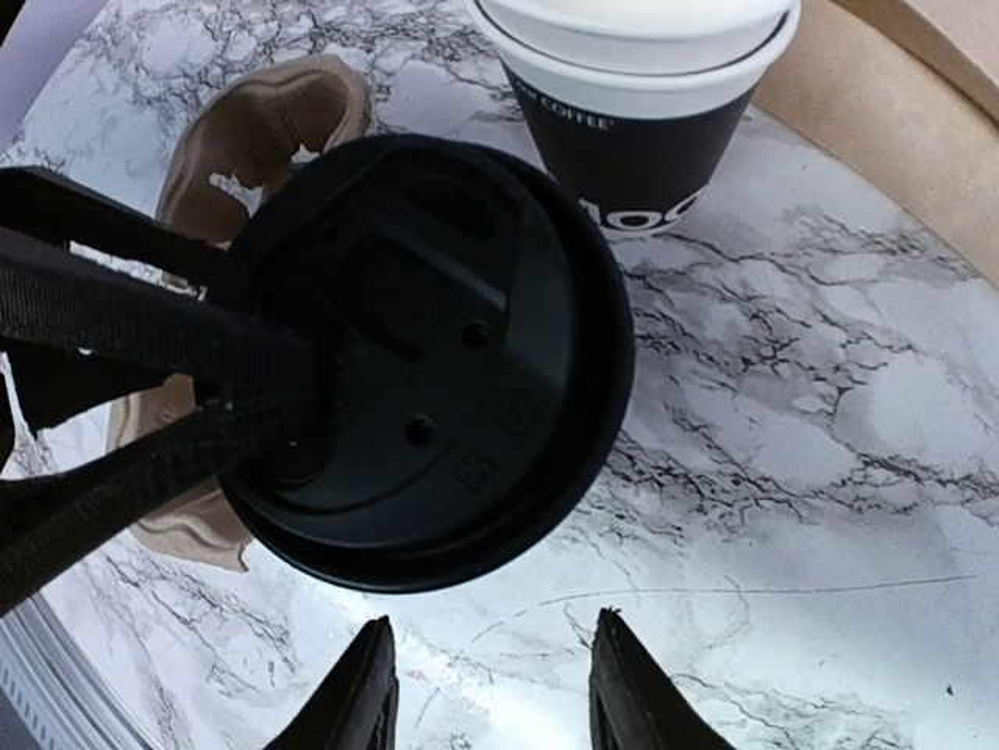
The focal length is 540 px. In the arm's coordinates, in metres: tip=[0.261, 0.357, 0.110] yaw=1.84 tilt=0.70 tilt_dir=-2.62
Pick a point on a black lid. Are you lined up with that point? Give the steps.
Black lid: at (456, 292)
Where the gripper would land if it went straight down: (546, 568)
Error right in the image: about -0.002 m
Error up in the image: about 0.063 m
Image right, in the arm's axes = (cos(yaw), sin(yaw)) = (cos(1.84), sin(1.84)) = (-0.266, 0.964)
Image up, in the arm's axes = (-sin(yaw), cos(yaw)) = (-0.964, -0.266)
Move = error right * image right + error up * image up = -0.002 * (-0.266, 0.964) + 0.063 * (-0.964, -0.266) = (-0.060, -0.019) m
Goal = tip + move = (0.261, 0.357) + (-0.060, -0.019) = (0.201, 0.338) m
Distance to move = sqrt((-0.060)^2 + (-0.019)^2) = 0.063 m
Lined up (within 0.02 m)? 0.063 >= 0.02, so no
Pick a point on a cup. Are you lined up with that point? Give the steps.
Cup: at (632, 144)
Where the gripper would land if it went straight down: (546, 568)
Error right in the image: about 0.036 m
Error up in the image: about 0.114 m
Image right, in the arm's axes = (cos(yaw), sin(yaw)) = (cos(1.84), sin(1.84)) = (-0.266, 0.964)
Image up, in the arm's axes = (-sin(yaw), cos(yaw)) = (-0.964, -0.266)
Move = error right * image right + error up * image up = 0.036 * (-0.266, 0.964) + 0.114 * (-0.964, -0.266) = (-0.119, 0.004) m
Goal = tip + move = (0.261, 0.357) + (-0.119, 0.004) = (0.142, 0.361) m
Distance to move = sqrt((-0.119)^2 + 0.004^2) = 0.119 m
Lined up (within 0.02 m)? 0.119 >= 0.02, so no
